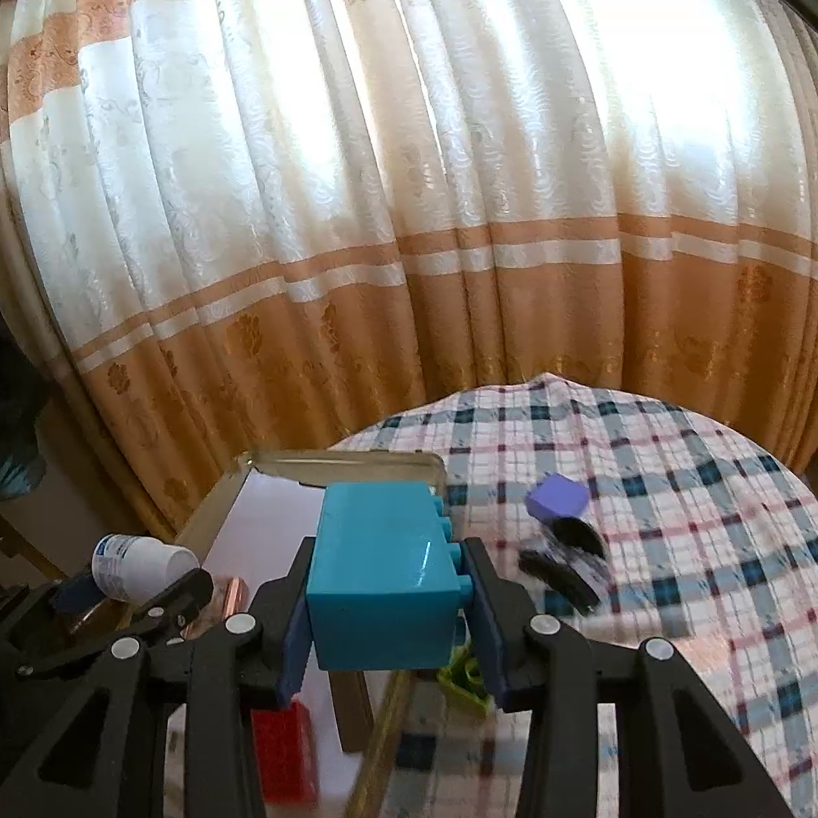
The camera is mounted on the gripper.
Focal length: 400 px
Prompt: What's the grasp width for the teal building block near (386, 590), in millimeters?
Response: About 39 millimeters across.

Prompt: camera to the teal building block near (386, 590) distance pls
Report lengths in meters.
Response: Around 0.092 meters.

